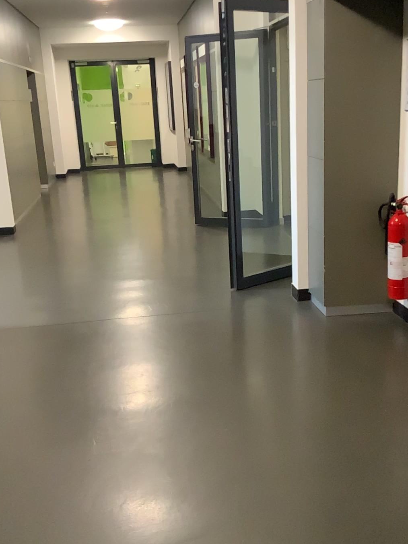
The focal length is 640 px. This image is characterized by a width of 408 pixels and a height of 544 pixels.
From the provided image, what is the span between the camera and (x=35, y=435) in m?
3.06

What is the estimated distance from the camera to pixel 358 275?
4380mm

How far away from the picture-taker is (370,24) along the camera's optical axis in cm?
395

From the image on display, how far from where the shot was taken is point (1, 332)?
4.43 m

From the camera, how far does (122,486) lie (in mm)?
2611

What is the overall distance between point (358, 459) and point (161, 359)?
1.48 meters

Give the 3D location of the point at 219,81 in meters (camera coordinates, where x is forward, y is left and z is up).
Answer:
(4.82, -0.12, 1.43)

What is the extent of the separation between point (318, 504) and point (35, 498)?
1.11 metres

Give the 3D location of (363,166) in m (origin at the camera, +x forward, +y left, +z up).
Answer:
(4.19, -1.05, 0.69)

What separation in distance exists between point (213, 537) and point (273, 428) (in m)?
0.80

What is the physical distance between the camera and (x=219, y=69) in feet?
15.8

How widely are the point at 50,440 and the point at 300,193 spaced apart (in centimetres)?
243

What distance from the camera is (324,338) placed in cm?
410

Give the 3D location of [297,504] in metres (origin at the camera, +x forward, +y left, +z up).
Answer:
(2.44, -0.36, -0.88)

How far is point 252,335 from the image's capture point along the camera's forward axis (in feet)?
13.7

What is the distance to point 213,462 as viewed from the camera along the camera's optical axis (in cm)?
275

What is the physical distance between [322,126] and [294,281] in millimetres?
1268
